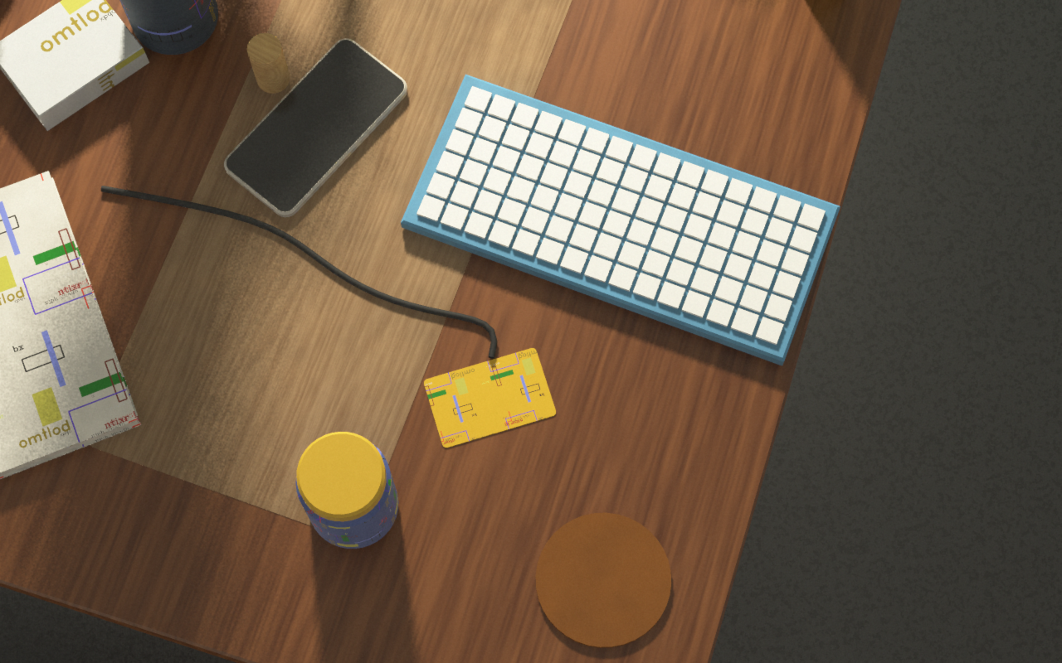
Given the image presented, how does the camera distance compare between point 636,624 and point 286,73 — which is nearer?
point 636,624

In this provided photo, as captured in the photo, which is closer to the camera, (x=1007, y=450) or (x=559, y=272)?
(x=559, y=272)

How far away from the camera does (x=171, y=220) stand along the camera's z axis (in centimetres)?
144.3

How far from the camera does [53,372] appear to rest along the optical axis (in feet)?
4.57

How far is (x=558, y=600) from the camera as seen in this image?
1.35 meters

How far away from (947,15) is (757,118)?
3.452 feet

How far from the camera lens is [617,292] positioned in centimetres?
140.8

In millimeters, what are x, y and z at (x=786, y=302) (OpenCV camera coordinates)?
(187, -21, 1402)

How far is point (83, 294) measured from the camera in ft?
4.62

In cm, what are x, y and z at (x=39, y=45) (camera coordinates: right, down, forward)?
(-37.3, -21.8, 145.8)

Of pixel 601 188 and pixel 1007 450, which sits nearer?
pixel 601 188

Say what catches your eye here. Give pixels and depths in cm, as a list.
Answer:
- jar (347, 490): 127.8 cm
- coaster (603, 580): 135.3 cm

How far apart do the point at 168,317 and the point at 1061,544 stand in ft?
4.00

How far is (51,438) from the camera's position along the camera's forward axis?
54.18 inches

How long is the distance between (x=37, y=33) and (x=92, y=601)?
1.430 feet

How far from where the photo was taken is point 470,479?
138.0 centimetres

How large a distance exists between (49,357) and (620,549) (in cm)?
43.6

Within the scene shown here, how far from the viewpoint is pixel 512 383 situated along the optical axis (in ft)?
4.60
